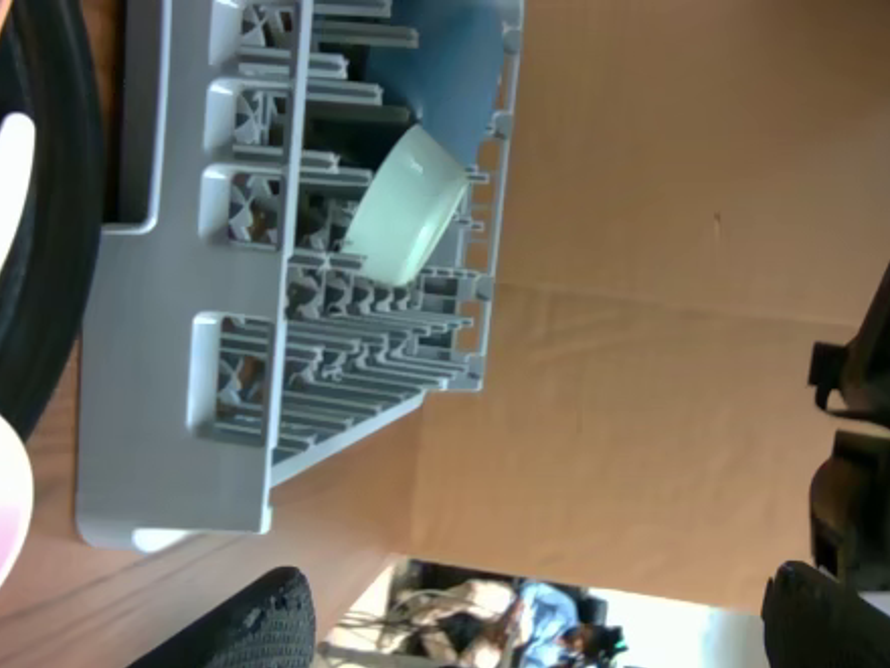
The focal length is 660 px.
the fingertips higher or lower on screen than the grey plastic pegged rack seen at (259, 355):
lower
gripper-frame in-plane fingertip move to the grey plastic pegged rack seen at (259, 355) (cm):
left by 14.2 / down by 6.9
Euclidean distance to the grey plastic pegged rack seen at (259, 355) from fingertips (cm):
27.8
